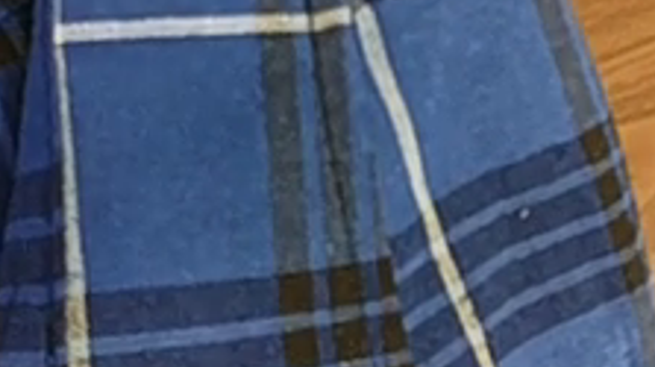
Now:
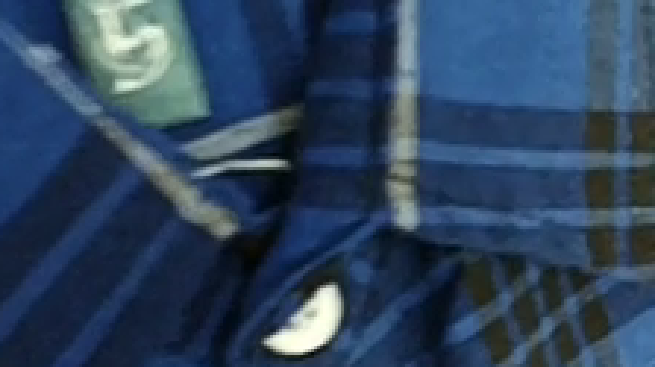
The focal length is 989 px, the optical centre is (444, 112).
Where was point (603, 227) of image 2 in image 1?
out of view
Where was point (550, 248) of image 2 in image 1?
out of view
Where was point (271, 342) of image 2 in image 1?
out of view
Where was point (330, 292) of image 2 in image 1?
out of view
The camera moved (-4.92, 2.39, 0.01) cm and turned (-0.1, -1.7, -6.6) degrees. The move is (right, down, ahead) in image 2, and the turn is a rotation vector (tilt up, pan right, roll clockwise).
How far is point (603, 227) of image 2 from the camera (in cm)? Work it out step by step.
In image 1: out of view, so can't triangulate
Estimated depth ≈ 16.1 cm
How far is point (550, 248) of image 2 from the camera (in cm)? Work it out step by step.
In image 1: out of view, so can't triangulate
Estimated depth ≈ 15.4 cm
